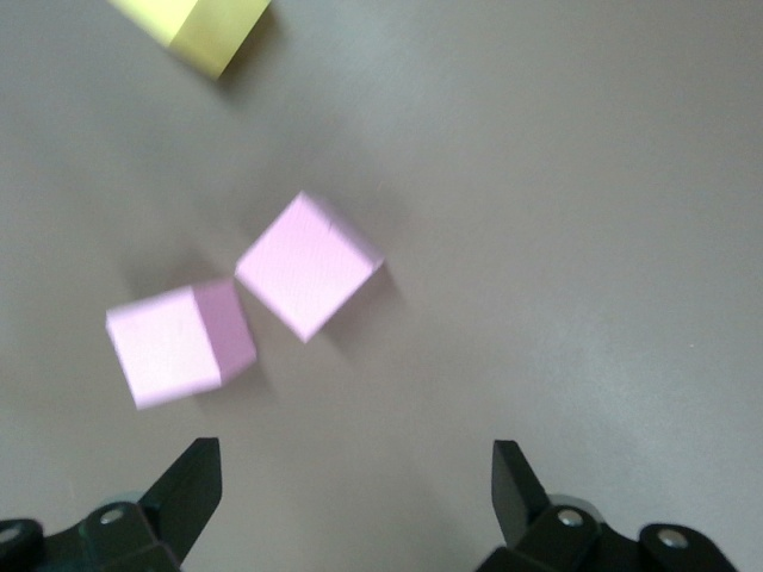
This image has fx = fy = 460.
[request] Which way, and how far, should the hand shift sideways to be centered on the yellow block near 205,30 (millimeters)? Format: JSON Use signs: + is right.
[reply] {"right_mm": -100}
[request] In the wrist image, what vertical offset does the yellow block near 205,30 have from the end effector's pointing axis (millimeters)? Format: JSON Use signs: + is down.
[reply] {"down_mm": -211}
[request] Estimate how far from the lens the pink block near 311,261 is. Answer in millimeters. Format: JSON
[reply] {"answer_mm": 269}
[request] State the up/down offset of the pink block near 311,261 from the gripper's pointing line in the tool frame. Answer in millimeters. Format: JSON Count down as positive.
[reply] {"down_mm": -70}
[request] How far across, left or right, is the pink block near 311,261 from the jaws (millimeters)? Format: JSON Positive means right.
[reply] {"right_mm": -33}
